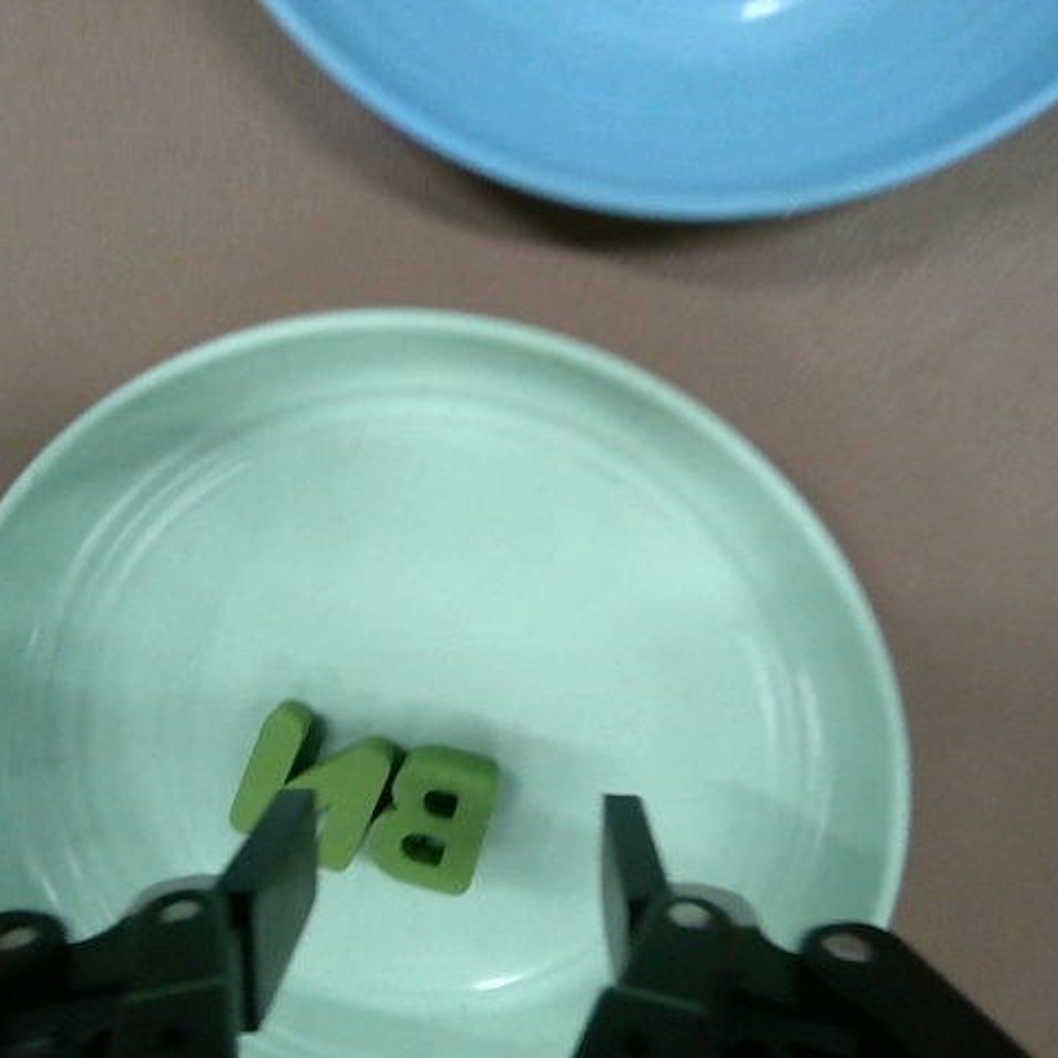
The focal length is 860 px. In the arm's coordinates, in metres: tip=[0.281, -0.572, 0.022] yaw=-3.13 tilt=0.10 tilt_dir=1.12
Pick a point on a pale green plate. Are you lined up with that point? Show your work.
Pale green plate: pixel (439, 527)
Where the gripper would land: (464, 827)
Offset right in the picture ≈ -0.004 m
Offset up in the picture ≈ 0.061 m
Picture right, in the arm's axes = (cos(yaw), sin(yaw)) = (cos(-3.13), sin(-3.13)) = (-1.000, -0.012)
Picture up, in the arm's axes = (-sin(yaw), cos(yaw)) = (0.012, -1.000)
Move = offset right × picture right + offset up × picture up = -0.004 × (-1.000, -0.012) + 0.061 × (0.012, -1.000) = (0.005, -0.061) m
New position = tip + move = (0.281, -0.572) + (0.005, -0.061) = (0.286, -0.633) m
Length of the move = √(0.005² + (-0.061)²) = 0.061 m
Lined up (within 0.02 m)? 0.061 ≥ 0.02, so no
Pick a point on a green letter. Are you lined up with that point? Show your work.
Green letter: pixel (428, 838)
Where the gripper would land: (464, 827)
Offset right in the picture ≈ -0.008 m
Offset up in the picture ≈ -0.006 m
Picture right, in the arm's axes = (cos(yaw), sin(yaw)) = (cos(-3.13), sin(-3.13)) = (-1.000, -0.012)
Picture up, in the arm's axes = (-sin(yaw), cos(yaw)) = (0.012, -1.000)
Move = offset right × picture right + offset up × picture up = -0.008 × (-1.000, -0.012) + (-0.006) × (0.012, -1.000) = (0.008, 0.006) m
New position = tip + move = (0.281, -0.572) + (0.008, 0.006) = (0.289, -0.566) m
Length of the move = √(0.008² + 0.006²) = 0.010 m
Lined up (within 0.02 m)? 0.010 < 0.02, so yes
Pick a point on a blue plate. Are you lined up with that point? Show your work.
Blue plate: pixel (640, 109)
Where the gripper would land: (464, 827)
Offset right in the picture ≈ 0.037 m
Offset up in the picture ≈ 0.140 m
Picture right, in the arm's axes = (cos(yaw), sin(yaw)) = (cos(-3.13), sin(-3.13)) = (-1.000, -0.012)
Picture up, in the arm's axes = (-sin(yaw), cos(yaw)) = (0.012, -1.000)
Move = offset right × picture right + offset up × picture up = 0.037 × (-1.000, -0.012) + 0.140 × (0.012, -1.000) = (-0.035, -0.140) m
New position = tip + move = (0.281, -0.572) + (-0.035, -0.140) = (0.246, -0.712) m
Length of the move = √((-0.035)² + (-0.140)²) = 0.144 m
Lined up (within 0.02 m)? 0.144 ≥ 0.02, so no
